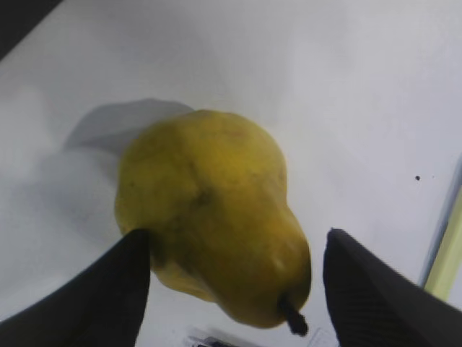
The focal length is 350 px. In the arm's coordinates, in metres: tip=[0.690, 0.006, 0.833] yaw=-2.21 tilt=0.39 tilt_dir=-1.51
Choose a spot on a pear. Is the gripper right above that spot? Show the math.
Pear: at (213, 213)
Spot straight below the gripper: (238, 254)
Offset right in the picture ~ -0.013 m
Offset up in the picture ~ 0.019 m
Picture right, in the arm's axes = (cos(yaw), sin(yaw)) = (cos(-2.21), sin(-2.21)) = (-0.597, -0.803)
Picture up, in the arm's axes = (-sin(yaw), cos(yaw)) = (0.803, -0.597)
Move = offset right * picture right + offset up * picture up = -0.013 * (-0.597, -0.803) + 0.019 * (0.803, -0.597) = (0.023, -0.001) m
New position = tip + move = (0.690, 0.006) + (0.023, -0.001) = (0.713, 0.005) m
Distance to move = sqrt(0.023**2 + (-0.001)**2) = 0.023 m
Lined up (within 0.02 m)? 0.023 >= 0.02, so no
